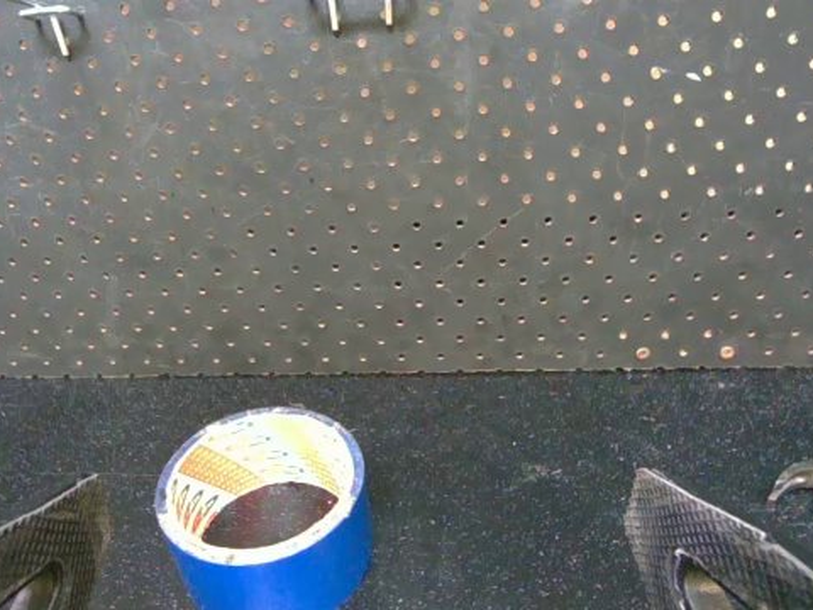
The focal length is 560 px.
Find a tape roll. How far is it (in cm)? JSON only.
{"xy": [261, 497], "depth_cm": 29.5}
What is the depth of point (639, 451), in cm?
30.1
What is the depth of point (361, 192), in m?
0.33
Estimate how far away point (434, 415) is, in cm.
34.0
